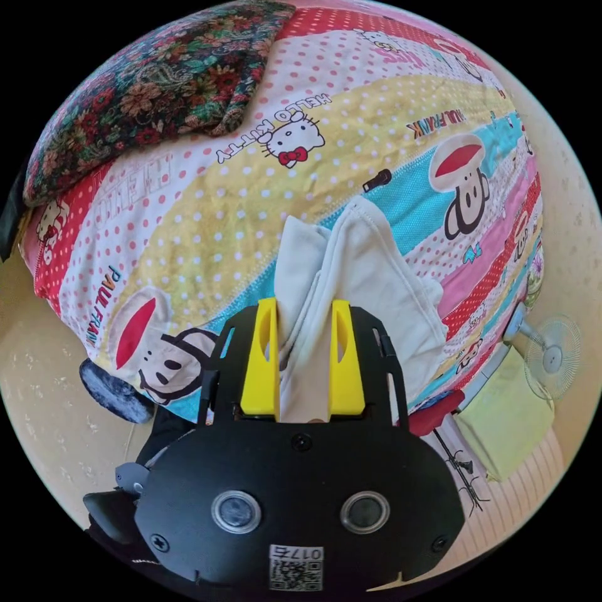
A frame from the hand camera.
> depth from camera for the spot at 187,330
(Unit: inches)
About 7.0 in.
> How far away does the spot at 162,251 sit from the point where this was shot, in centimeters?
About 13.2 cm.
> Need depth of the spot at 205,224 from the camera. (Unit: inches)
About 5.2 in.
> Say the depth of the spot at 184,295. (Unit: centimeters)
About 15.9 cm.
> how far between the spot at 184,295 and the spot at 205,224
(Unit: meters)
About 0.076 m.
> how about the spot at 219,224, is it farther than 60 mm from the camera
Yes.
